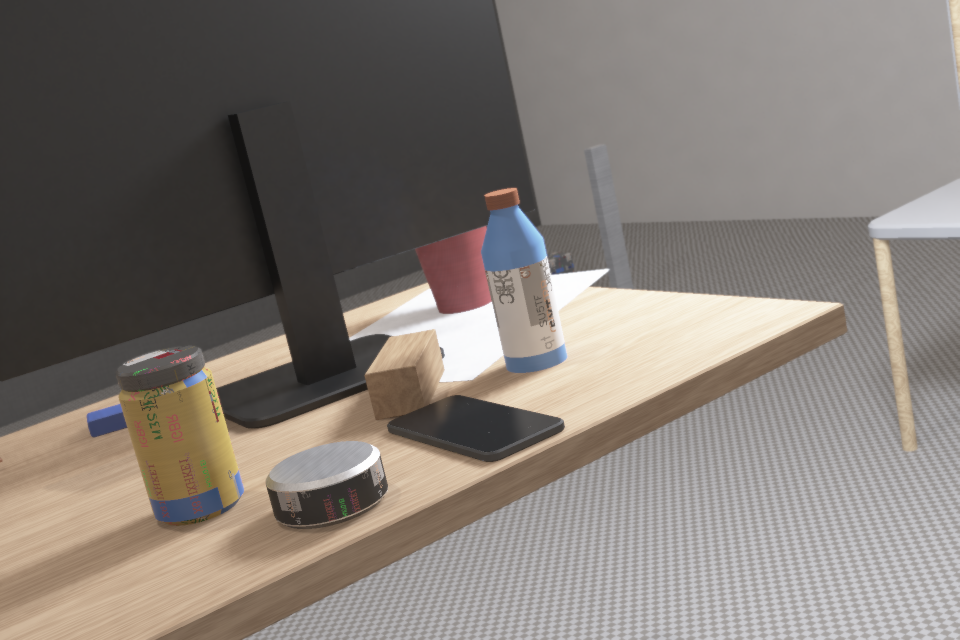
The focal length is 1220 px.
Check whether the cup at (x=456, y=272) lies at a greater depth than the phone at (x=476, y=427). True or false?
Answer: true
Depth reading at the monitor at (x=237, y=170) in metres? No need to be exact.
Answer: about 1.2 meters
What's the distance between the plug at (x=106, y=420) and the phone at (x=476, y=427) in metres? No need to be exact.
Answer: about 0.5 meters
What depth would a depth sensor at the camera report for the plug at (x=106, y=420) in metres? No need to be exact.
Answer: about 1.2 meters
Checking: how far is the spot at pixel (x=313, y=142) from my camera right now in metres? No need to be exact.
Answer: about 1.2 meters
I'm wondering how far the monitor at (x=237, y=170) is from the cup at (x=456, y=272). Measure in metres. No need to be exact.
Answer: about 0.3 meters
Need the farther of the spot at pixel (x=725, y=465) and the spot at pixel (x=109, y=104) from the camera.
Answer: the spot at pixel (x=725, y=465)
